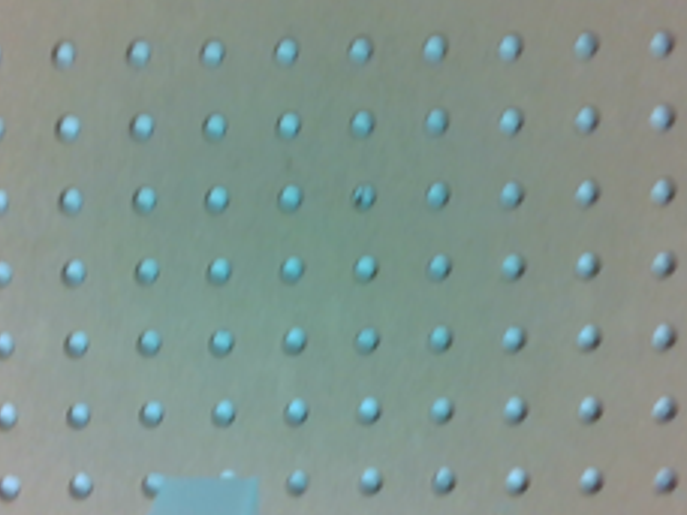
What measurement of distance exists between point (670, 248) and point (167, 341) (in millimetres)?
175

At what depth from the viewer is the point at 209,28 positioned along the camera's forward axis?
0.31m

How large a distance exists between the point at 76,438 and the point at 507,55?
0.20 m

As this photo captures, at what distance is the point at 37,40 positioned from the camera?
0.31 m

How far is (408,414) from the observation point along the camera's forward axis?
0.32m

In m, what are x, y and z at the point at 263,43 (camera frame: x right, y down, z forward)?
(-0.027, -0.073, 0.313)

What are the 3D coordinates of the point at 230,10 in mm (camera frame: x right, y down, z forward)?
(-38, -84, 313)

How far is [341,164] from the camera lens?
0.32 meters

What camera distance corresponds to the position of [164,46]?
0.31 metres

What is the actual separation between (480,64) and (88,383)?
0.567 ft

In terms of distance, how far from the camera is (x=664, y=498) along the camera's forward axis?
1.064 ft

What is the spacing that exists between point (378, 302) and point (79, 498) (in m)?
0.12

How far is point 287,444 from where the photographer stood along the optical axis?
1.049 feet

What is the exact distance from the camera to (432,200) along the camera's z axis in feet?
1.05

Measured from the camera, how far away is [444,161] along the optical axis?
31.7 centimetres

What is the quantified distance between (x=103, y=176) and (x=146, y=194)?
0.02 metres

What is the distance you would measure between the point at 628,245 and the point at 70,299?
0.628ft

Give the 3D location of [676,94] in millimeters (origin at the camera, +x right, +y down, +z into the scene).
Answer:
(112, -55, 319)
